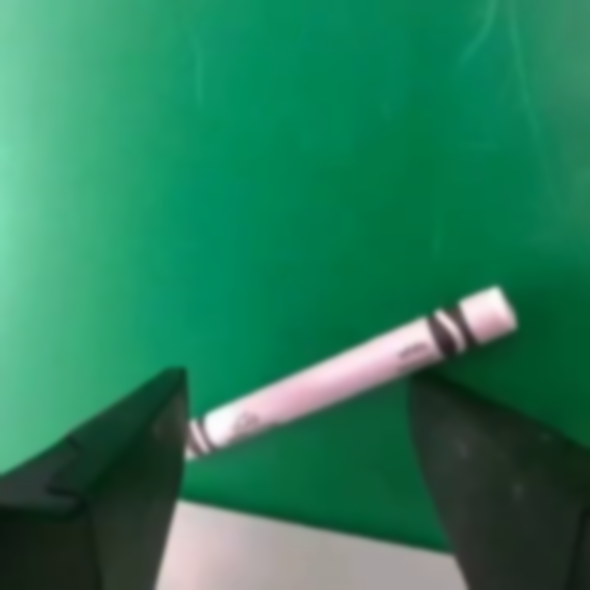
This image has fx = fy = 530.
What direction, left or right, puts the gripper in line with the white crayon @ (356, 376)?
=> right
